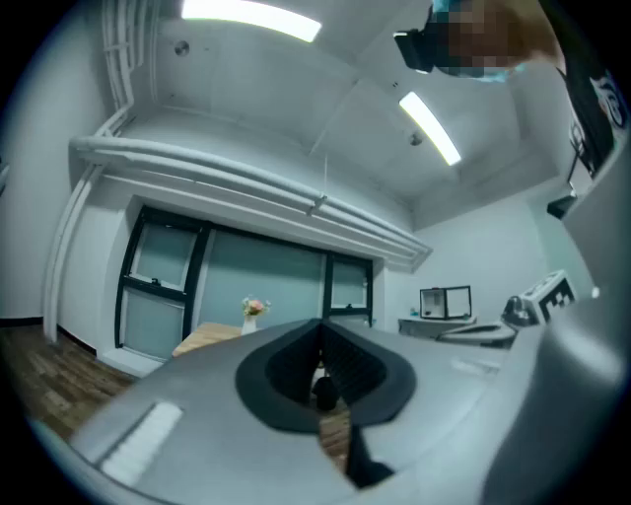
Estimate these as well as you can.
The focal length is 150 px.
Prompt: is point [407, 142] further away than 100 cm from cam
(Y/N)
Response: Y

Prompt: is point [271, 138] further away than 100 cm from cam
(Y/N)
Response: Y

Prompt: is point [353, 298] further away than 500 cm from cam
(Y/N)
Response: N

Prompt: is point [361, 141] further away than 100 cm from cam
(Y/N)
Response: Y

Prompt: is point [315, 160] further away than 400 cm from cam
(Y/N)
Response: N

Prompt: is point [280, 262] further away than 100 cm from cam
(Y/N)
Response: Y

